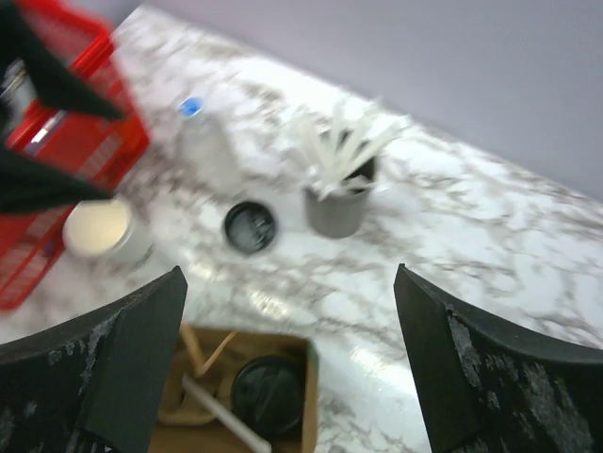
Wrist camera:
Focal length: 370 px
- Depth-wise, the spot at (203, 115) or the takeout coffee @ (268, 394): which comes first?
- The nearer one is the takeout coffee @ (268, 394).
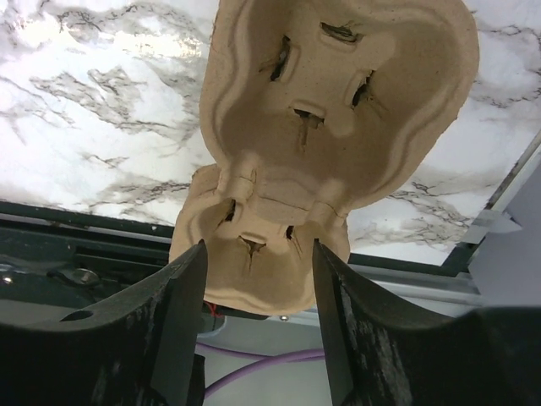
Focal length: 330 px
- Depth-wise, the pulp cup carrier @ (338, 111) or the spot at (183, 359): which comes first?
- The nearer one is the spot at (183, 359).
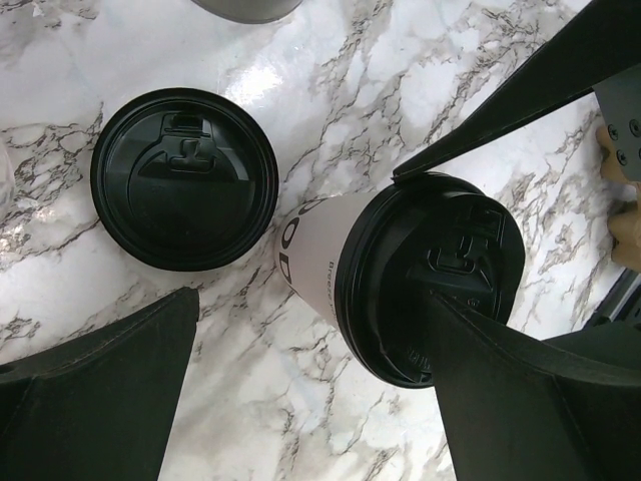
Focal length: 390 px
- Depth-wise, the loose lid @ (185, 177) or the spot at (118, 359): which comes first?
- The nearer one is the spot at (118, 359).
